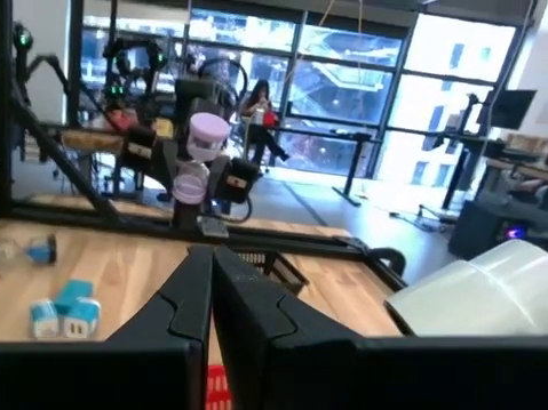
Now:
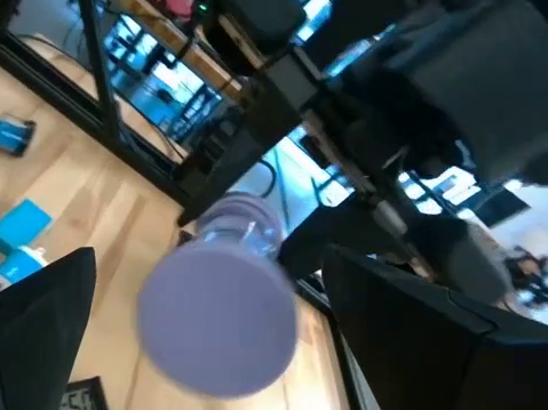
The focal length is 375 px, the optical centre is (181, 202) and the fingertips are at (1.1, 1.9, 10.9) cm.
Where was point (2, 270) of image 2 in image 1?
[71, 314]
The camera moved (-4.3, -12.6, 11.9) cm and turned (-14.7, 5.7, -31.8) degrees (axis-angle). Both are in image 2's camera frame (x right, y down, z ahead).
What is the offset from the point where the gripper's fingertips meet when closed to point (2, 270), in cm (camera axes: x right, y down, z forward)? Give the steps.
Match in image 1: (71, 314)
Lens distortion: small
Corrected for the turn = (71, 314) rotated by (14.7, -5.7, 31.8) degrees = (16, 136)
Shift in y = 136 - 270 = -134 px
Pixels from centre = 136 - 202 = -66 px
Depth = (focal length × move down - pixels from centre × move ahead) / shift = (375 × (-12.6) - (-66) × 11.9) / (-134) = (-4725 - (-785.4)) / (-134) = -3939.6 / (-134) = 29.4 cm
Right of the camera = (x - centre x) × depth / focal length = (2 - 181) × 29.4 / 375 = -14.0 cm
Down from the camera = (y - centre y) × depth / focal length = (270 - 202) × 29.4 / 375 = 5.3 cm
Offset = (right, down, depth) - fingertips = (-14.0, 5.3, 29.4) - (1.1, 1.9, 10.9) = (-15.1, 3.4, 18.5) cm
If I closed now, would that point be between the fingertips? no
